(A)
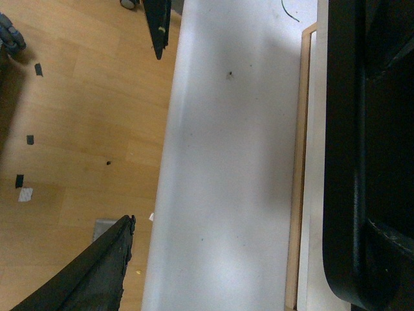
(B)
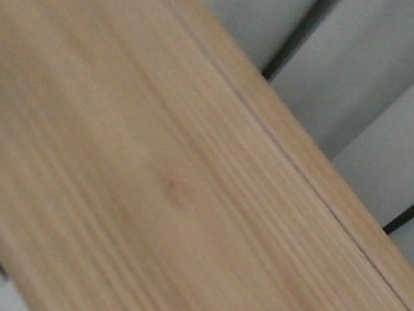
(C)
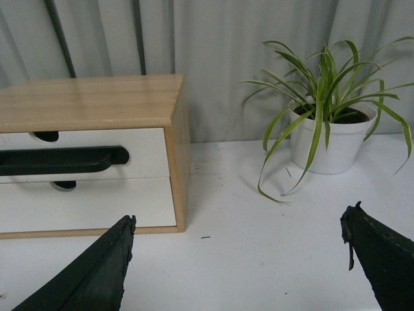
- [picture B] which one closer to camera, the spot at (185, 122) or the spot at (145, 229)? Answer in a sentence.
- It looks like the spot at (145, 229) is nearer.
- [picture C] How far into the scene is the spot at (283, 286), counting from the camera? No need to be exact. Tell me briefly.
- Close to 14 inches.
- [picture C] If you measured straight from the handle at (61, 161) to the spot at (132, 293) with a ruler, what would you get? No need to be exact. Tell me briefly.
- Around 8 inches.
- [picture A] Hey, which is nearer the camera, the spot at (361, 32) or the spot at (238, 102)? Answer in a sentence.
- The spot at (361, 32) is nearer the lens.
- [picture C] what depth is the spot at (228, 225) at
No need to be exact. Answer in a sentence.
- I'd say 18 inches.
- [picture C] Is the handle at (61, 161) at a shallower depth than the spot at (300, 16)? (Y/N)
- Y
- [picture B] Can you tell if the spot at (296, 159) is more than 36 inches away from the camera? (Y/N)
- N
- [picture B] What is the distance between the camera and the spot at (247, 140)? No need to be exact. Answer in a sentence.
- That's 15 inches.
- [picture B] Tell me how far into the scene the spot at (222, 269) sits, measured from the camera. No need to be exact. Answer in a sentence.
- The camera is 11 inches from the spot at (222, 269).
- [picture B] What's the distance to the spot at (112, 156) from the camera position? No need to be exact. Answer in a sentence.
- The depth is 11 inches.
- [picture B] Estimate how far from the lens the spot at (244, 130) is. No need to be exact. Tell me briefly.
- About 15 inches.
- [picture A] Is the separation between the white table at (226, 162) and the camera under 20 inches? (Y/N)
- Y
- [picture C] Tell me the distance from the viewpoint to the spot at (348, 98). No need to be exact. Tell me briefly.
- 22 inches or so.
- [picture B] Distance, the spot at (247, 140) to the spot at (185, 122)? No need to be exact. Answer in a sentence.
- I'd say 2 inches.
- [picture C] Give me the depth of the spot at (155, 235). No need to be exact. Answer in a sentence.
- The spot at (155, 235) sits about 17 inches away.
